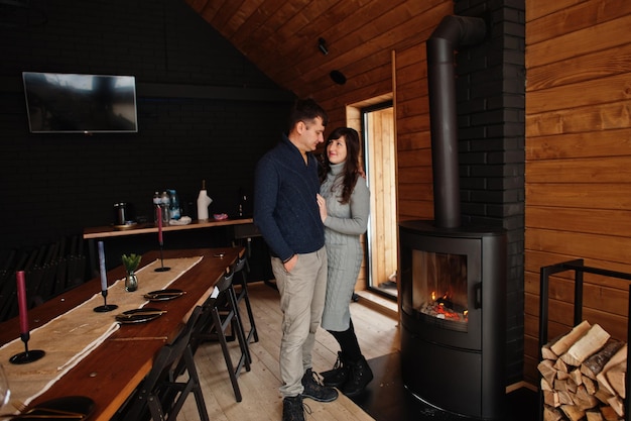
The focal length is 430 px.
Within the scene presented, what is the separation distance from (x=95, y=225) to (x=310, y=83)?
2.84 meters

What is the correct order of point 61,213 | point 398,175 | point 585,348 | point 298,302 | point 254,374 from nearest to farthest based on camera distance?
point 585,348 < point 298,302 < point 254,374 < point 398,175 < point 61,213

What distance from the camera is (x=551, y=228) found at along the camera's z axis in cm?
244

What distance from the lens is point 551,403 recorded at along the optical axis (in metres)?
2.00

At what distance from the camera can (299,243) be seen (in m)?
2.31

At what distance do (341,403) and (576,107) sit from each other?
6.83ft

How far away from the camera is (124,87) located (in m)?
4.52

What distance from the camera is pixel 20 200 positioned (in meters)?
4.43

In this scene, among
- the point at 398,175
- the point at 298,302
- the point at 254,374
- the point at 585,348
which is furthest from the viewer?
the point at 398,175

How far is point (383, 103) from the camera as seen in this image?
14.0ft

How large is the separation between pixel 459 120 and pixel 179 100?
137 inches

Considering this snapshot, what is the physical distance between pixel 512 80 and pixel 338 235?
1.33 m

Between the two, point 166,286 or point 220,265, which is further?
point 220,265

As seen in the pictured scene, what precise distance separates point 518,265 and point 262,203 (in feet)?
5.12

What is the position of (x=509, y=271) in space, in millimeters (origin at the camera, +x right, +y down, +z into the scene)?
(1137, 354, 2543)

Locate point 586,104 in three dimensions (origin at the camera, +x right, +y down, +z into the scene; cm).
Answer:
(138, -54, 222)

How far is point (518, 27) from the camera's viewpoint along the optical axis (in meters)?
2.45

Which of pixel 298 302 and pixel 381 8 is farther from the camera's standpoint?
pixel 381 8

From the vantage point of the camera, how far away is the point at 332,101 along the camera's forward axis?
186 inches

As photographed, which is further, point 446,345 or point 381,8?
point 381,8

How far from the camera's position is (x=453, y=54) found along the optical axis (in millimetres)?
2400

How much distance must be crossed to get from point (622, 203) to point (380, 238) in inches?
110

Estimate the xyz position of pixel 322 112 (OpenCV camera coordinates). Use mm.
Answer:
(36, -535, 2377)
